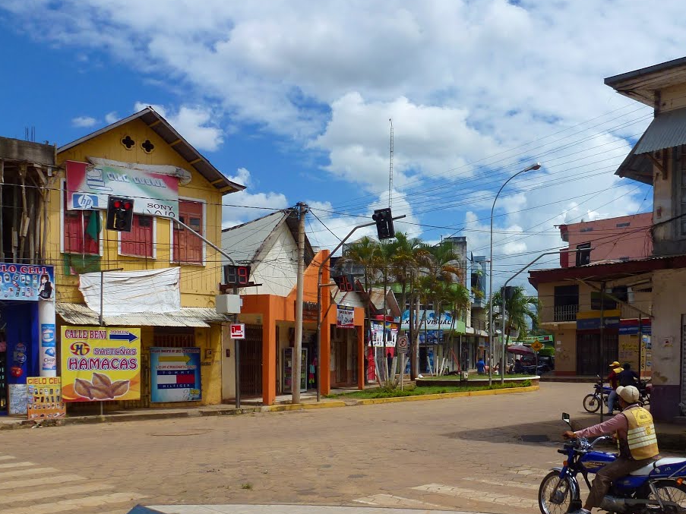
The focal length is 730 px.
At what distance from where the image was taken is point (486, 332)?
71.3 metres

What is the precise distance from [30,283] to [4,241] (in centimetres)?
252

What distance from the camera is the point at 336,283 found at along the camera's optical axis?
3247cm

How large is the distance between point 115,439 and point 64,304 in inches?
300

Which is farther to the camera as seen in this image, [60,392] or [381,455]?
[60,392]

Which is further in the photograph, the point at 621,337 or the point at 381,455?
the point at 621,337

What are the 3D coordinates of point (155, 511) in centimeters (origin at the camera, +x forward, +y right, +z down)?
(834, -214, 291)

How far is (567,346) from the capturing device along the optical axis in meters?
56.2

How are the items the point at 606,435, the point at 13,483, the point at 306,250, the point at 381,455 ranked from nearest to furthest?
the point at 606,435
the point at 13,483
the point at 381,455
the point at 306,250

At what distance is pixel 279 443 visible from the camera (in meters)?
15.9

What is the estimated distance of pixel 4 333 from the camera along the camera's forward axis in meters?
22.7

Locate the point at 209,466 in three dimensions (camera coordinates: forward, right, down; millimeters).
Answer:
(12517, -2290, 3594)

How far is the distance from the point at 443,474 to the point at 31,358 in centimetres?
1525

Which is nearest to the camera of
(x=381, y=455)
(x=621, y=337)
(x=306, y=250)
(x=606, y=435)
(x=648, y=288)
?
(x=606, y=435)

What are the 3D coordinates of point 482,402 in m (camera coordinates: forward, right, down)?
(28.67, 5.49, 5.76)

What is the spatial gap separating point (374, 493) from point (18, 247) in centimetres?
1630

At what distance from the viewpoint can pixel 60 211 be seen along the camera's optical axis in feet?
76.8

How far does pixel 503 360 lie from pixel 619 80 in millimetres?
23133

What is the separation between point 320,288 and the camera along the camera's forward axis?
1151 inches

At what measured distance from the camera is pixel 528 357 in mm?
63541

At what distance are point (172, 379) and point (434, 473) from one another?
53.2 feet

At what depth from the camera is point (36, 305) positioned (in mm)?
22194

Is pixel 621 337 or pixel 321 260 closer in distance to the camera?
pixel 321 260
